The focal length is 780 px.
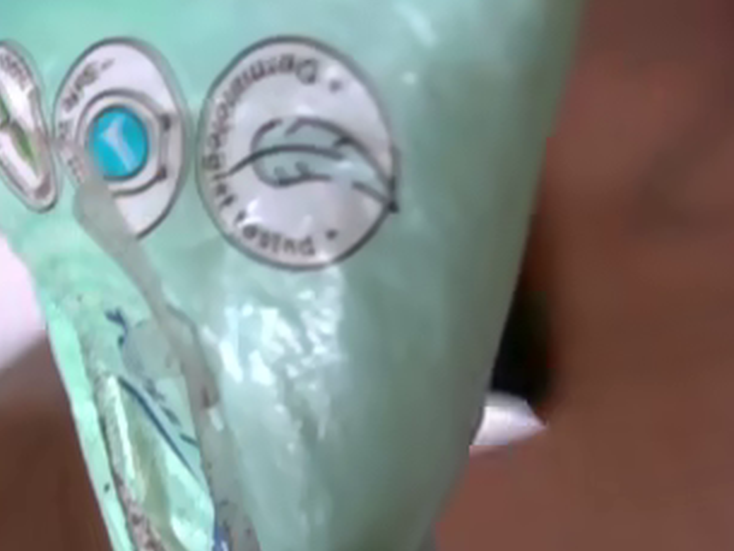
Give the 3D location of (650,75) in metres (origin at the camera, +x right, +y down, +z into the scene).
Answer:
(0.091, -0.064, 0.265)

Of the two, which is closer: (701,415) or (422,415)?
(422,415)

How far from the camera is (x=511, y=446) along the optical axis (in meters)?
0.29

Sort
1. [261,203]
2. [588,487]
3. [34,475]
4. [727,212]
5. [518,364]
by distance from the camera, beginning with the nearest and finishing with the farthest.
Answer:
[261,203] → [727,212] → [588,487] → [518,364] → [34,475]

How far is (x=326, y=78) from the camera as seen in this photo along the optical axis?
0.225 feet

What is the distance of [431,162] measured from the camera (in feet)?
0.23

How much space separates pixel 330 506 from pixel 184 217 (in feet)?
0.10

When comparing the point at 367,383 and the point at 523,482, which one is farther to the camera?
the point at 523,482

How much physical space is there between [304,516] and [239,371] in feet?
0.05

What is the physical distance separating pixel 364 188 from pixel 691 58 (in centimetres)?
21.9

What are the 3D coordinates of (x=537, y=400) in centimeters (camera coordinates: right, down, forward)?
(6.1, 4.6, 28.6)

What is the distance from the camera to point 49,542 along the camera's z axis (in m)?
0.65

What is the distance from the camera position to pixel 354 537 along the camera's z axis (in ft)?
0.23

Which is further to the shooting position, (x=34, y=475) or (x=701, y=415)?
(x=34, y=475)

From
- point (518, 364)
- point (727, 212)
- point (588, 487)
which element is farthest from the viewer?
point (518, 364)

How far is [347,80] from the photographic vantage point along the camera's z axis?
0.07 metres

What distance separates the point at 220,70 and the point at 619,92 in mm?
229

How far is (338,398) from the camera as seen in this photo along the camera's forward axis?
7.0cm

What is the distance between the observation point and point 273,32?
69 millimetres

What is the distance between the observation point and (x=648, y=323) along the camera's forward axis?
0.843 feet

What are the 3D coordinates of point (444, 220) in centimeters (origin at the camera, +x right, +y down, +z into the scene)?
(0.7, -0.5, 7.1)

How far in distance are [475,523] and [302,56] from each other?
10.47 inches
